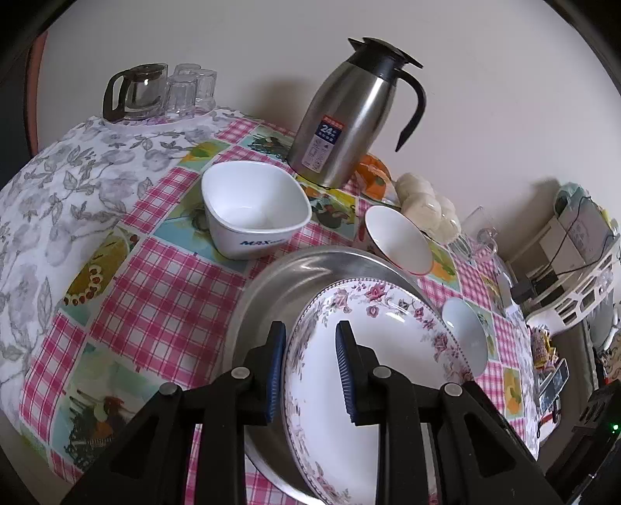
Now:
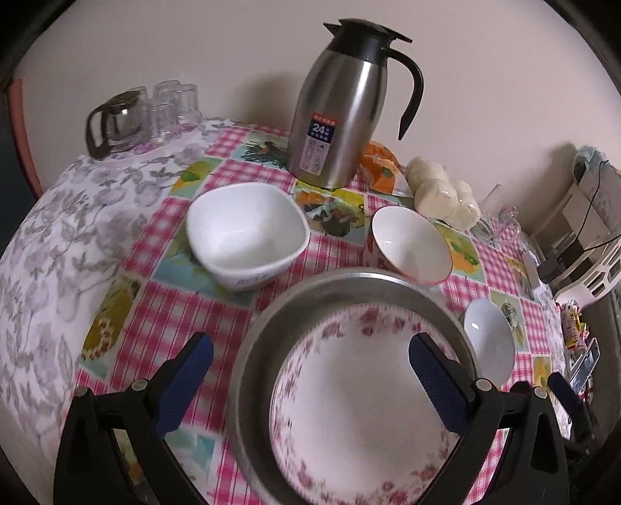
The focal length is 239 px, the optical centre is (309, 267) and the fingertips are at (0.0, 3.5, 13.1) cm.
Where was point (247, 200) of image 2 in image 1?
[256, 176]
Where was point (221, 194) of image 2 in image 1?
[235, 166]
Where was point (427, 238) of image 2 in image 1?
[412, 239]
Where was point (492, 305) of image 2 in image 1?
[469, 309]
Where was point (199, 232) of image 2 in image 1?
[211, 194]
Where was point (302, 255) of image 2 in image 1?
[297, 236]
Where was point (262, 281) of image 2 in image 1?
[263, 248]
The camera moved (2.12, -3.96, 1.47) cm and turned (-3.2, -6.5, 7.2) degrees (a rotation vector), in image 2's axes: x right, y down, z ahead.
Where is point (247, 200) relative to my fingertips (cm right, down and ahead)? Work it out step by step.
In image 1: (256, 176)
Lens distortion: small
Without the rotation = (256, 176) rotated by (3.2, 6.5, -7.2) degrees = (271, 168)
Disparity in y = 168 − 200 = -32 px
Pixels from centre = 168 − 267 = -99 px
Depth = (focal length × move down − pixels from centre × move ahead) ÷ disparity = (239 × (-3.96) − (-99) × 1.47) ÷ (-32) = (-946.44 − (-145.53)) ÷ (-32) = -800.91 ÷ (-32) = 25.0 cm
Right of the camera ≈ -6.9 cm
Down from the camera ≈ -7.4 cm
Offset = (right, down, depth) − fingertips = (-6.9, -7.4, 25.0) − (0.0, 3.5, 13.1) = (-6.9, -10.9, 11.9) cm
Between the fingers? no
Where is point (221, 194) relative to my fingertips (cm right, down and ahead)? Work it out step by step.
In image 1: (235, 166)
Lens distortion: too large to triangulate
Depth ≈ 22.8 cm
Right of the camera ≈ -9.1 cm
Down from the camera ≈ -7.5 cm
Offset = (right, down, depth) − fingertips = (-9.1, -7.5, 22.8) − (0.0, 3.5, 13.1) = (-9.1, -11.0, 9.7) cm
Between the fingers? no
